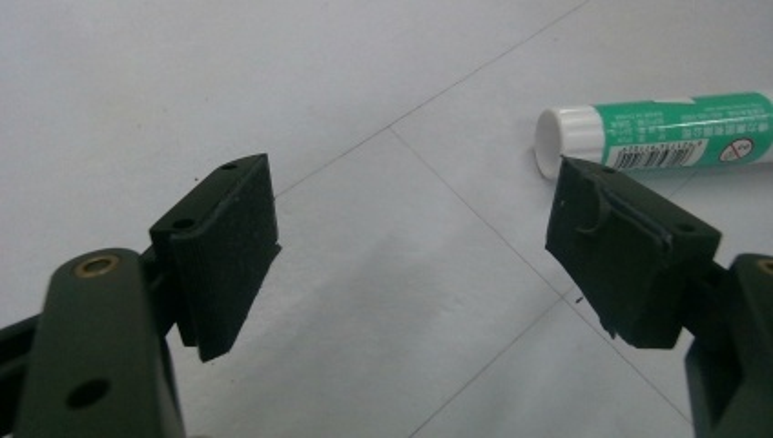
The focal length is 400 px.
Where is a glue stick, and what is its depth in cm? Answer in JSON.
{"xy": [710, 130], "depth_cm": 13.0}
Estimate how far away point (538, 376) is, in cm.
12.0
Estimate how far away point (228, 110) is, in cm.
17.3
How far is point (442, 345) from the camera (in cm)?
12.5
